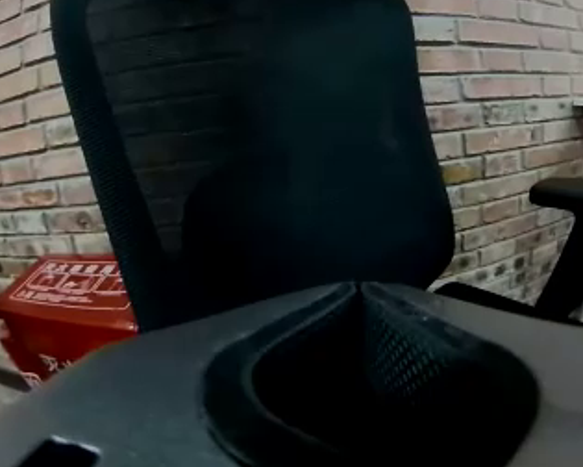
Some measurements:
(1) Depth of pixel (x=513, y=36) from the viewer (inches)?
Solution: Maybe 16.1 in.
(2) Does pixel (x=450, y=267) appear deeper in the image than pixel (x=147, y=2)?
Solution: Yes
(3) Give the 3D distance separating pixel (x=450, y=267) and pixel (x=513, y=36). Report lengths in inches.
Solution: It's about 23.9 in.
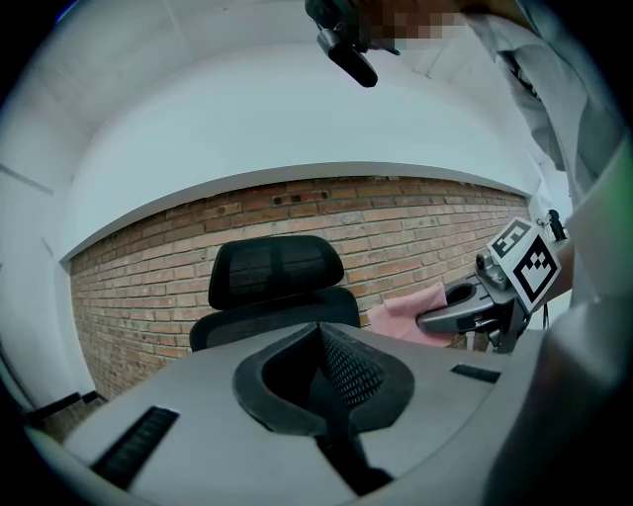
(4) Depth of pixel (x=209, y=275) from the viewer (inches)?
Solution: Maybe 22.3 in.
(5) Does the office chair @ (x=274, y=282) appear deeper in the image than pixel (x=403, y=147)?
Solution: No
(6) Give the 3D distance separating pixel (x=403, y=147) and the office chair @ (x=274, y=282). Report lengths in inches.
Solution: It's about 31.7 in.
